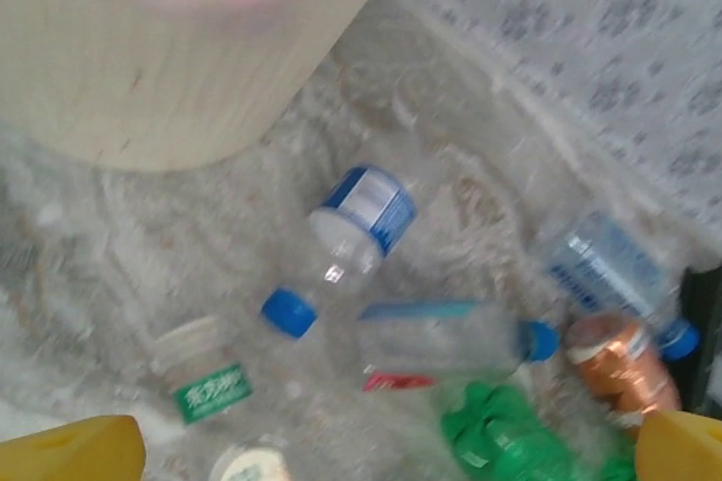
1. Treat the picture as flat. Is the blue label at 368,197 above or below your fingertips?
Above
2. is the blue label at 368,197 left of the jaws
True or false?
True
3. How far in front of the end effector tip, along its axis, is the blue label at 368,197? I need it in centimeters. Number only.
24.6
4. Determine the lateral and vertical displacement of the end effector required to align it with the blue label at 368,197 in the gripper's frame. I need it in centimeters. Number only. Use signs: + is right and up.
(-1.1, -4.8)
